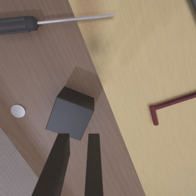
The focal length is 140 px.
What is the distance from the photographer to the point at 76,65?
0.587ft

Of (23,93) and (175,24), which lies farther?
(23,93)

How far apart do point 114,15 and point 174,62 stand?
0.093 metres

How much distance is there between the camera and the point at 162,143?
21.9 centimetres

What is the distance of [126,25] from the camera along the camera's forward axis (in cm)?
16.3

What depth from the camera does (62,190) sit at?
0.251 meters

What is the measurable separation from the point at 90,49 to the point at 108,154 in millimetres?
160

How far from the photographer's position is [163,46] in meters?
0.171

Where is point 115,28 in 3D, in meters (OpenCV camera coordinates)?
(0.020, -0.080, 0.163)

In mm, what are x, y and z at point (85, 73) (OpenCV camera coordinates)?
(-16, -31, 183)

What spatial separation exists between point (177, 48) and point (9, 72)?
8.23 inches

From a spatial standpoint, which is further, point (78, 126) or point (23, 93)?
point (23, 93)

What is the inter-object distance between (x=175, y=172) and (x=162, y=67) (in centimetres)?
18.0

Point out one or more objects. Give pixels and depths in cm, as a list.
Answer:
- hex key (172, 102): 18.9 cm
- coin (18, 110): 19.5 cm
- block (71, 113): 15.5 cm
- screwdriver (26, 23): 14.7 cm

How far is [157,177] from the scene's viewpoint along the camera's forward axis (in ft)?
0.795

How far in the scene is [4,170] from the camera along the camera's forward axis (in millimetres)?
410

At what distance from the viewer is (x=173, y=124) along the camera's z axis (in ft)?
0.684
